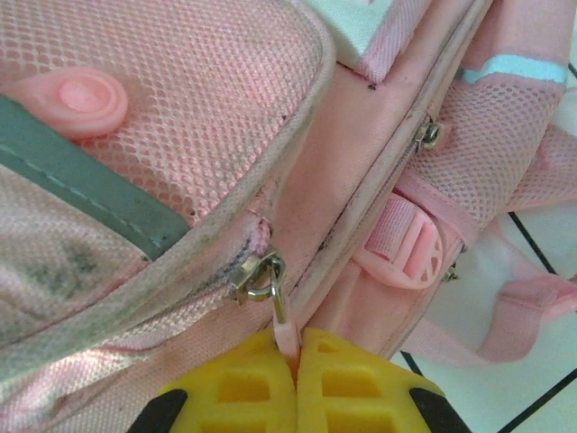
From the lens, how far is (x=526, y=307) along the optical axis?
7.46 inches

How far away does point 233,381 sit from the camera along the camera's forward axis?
0.070 meters

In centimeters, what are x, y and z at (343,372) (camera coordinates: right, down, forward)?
(1.1, 3.0, 7.1)

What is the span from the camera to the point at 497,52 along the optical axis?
15.7 centimetres

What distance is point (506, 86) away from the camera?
15.3cm

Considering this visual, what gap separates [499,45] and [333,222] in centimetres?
12.2

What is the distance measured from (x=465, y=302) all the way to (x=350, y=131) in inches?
5.12

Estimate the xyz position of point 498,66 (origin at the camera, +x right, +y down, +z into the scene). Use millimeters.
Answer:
(92, -68, 155)

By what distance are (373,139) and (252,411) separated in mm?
91

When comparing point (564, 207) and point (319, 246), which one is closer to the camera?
point (319, 246)

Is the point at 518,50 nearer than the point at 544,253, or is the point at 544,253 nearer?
the point at 518,50

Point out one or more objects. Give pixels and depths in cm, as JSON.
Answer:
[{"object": "pink buckle", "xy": [397, 248], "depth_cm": 13.3}, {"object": "metal zip slider", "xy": [260, 275], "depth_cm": 8.5}]

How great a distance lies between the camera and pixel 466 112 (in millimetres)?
151

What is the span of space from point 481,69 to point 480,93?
0.014 metres

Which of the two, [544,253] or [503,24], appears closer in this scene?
[503,24]

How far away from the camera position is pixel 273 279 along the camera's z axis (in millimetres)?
84

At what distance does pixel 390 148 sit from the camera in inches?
4.68

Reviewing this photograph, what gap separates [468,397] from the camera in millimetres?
184
